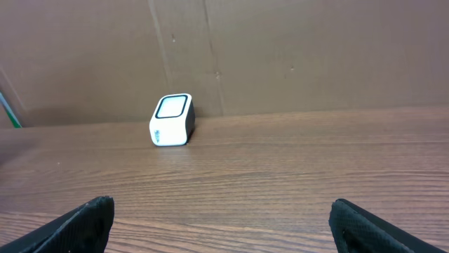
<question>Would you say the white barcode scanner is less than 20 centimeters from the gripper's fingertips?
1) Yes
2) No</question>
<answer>2</answer>
